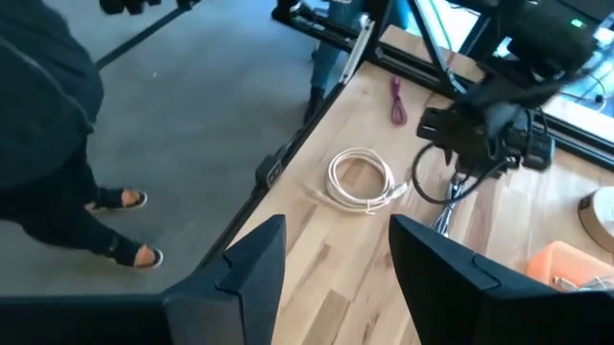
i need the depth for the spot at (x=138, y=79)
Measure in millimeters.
1817 mm

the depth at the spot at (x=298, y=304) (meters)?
0.495 m

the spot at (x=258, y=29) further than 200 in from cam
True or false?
False

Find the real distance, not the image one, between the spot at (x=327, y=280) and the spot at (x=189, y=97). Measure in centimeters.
158.6 cm

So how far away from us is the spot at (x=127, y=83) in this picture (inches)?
70.5 in

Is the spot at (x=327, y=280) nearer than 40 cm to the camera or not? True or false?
False

